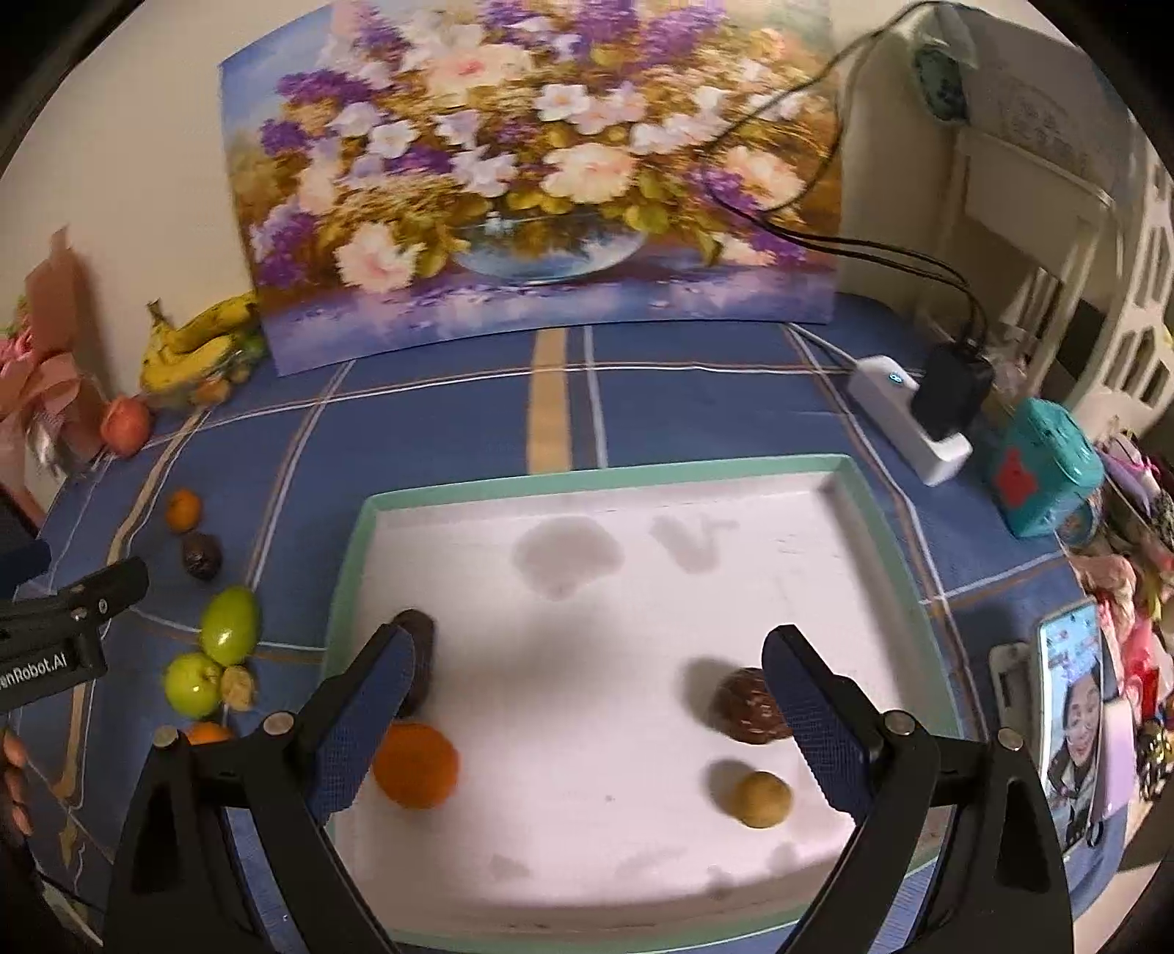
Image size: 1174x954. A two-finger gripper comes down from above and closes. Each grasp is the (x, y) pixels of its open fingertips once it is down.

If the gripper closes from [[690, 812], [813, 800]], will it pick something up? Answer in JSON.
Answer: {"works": true}

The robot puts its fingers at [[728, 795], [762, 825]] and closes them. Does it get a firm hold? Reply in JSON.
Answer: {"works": false, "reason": "too_narrow"}

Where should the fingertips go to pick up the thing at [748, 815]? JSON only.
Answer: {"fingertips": [[751, 851], [756, 749]]}

